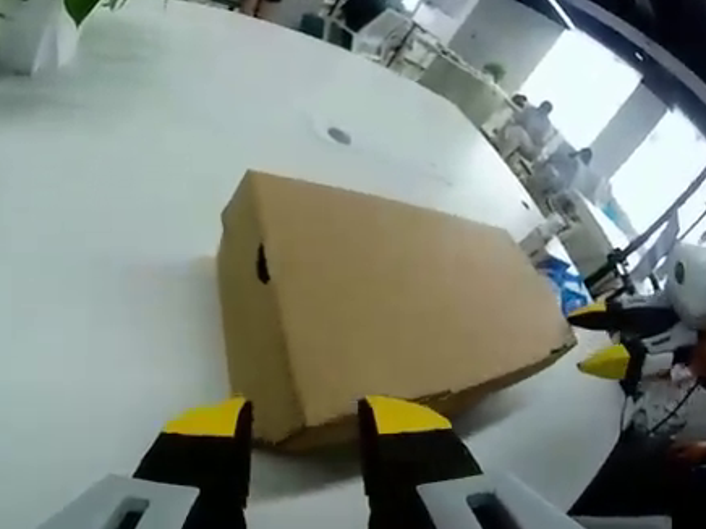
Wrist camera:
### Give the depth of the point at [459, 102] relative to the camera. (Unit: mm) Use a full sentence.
Measured from the camera, the point at [459, 102] is 3862 millimetres away.

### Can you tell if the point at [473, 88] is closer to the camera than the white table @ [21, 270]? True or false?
false

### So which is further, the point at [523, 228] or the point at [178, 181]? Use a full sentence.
Between the point at [178, 181] and the point at [523, 228], the one that lies farther from the camera is the point at [523, 228].

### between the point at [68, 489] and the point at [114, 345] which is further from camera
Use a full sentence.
Between the point at [68, 489] and the point at [114, 345], the object deeper in the scene is the point at [114, 345].

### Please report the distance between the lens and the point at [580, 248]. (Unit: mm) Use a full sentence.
From where the picture was taken, the point at [580, 248] is about 1998 millimetres away.

